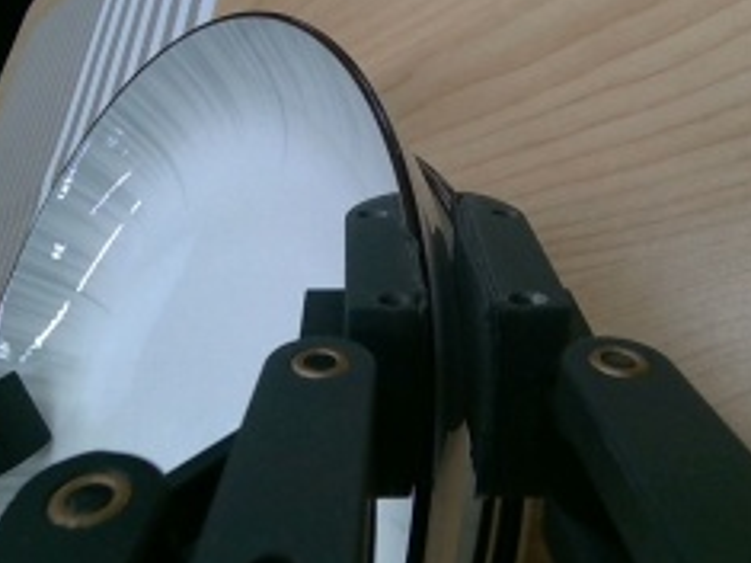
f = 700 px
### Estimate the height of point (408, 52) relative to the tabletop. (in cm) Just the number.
0.0

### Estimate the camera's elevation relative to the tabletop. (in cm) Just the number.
14.1

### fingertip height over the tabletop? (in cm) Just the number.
5.9

